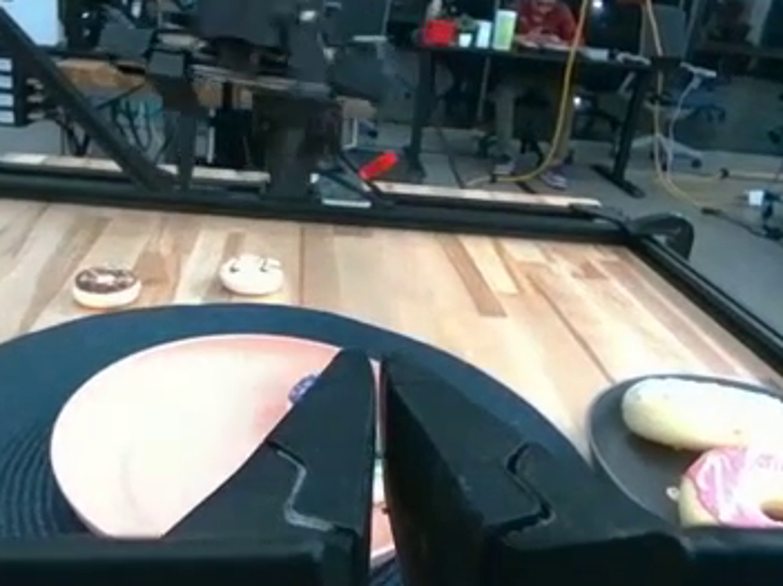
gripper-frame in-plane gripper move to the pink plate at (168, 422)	Left by 0.095 m, then down by 0.160 m.
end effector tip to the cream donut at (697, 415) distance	0.343 m.
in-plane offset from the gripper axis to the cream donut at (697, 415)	Right by 0.190 m, then down by 0.154 m.
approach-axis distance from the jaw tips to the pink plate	0.244 m.
